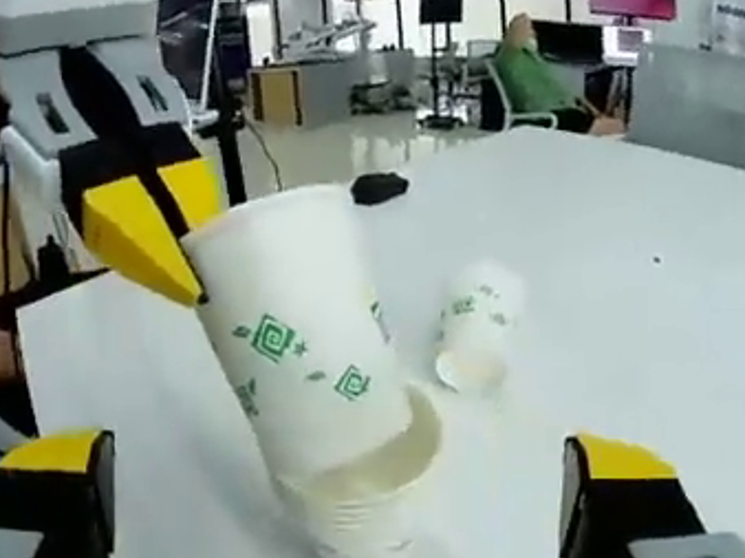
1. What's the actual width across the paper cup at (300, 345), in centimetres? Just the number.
5.4
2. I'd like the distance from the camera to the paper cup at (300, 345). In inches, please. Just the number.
5.4
